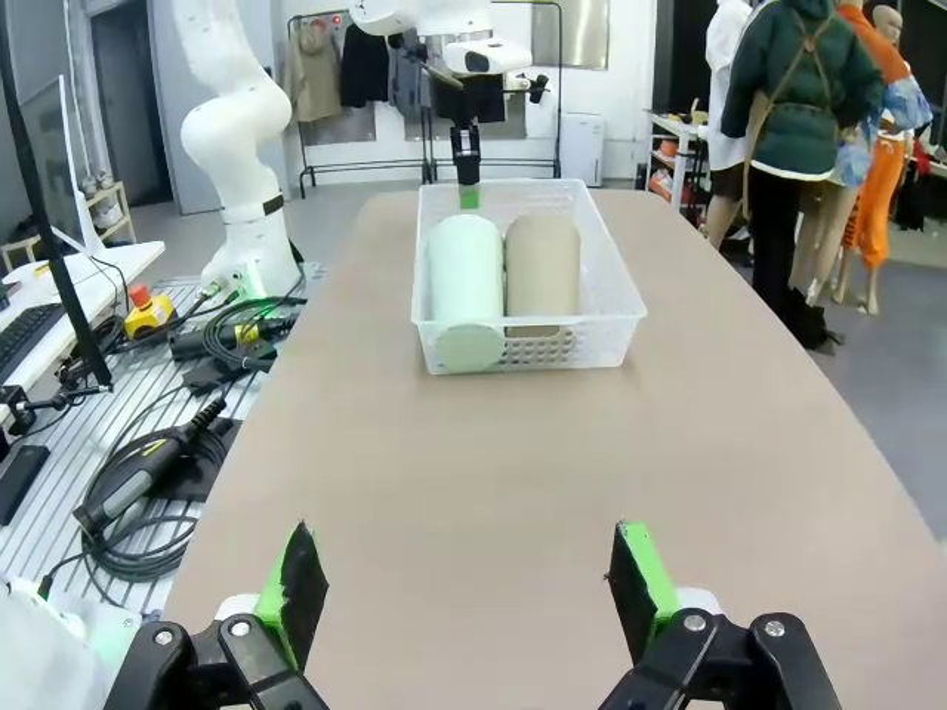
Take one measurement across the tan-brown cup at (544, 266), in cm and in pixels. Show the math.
True span ~ 7.4 cm
Opposite edges: (506, 266), (579, 266)
Apparent span = 579 - 506 = 73 px
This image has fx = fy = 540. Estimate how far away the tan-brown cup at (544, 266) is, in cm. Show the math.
Distance from the camera = focal length * true span / apparent span = 540 * 7.4 / 73 = 54.7 cm
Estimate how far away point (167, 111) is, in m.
3.24
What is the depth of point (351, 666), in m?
0.28
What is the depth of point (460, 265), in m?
0.51
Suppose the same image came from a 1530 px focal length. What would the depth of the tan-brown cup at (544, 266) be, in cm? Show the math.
Distance from the camera = focal length * true span / apparent span = 1530 * 7.4 / 73 = 155.1 cm
